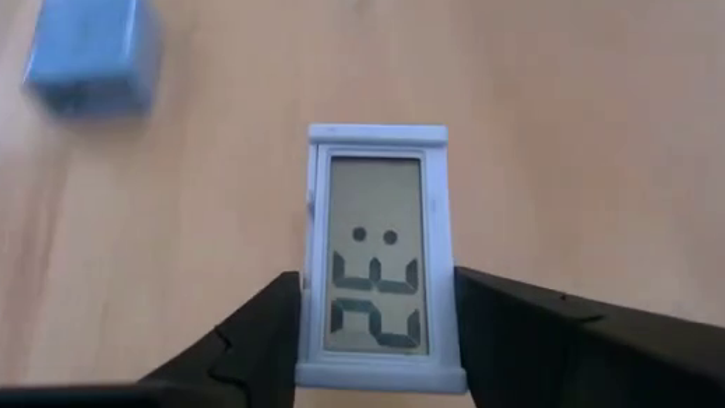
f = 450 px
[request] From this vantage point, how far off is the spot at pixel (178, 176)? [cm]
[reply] roughly 18.2 cm
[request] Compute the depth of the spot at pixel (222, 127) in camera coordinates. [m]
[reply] roughly 0.195 m
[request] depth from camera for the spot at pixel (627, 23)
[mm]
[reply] roughly 233 mm
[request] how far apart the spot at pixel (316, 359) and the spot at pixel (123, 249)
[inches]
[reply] roughly 4.4 in
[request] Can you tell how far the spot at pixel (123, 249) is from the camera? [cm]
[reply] roughly 16.6 cm
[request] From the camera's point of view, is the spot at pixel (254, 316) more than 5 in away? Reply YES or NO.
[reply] NO
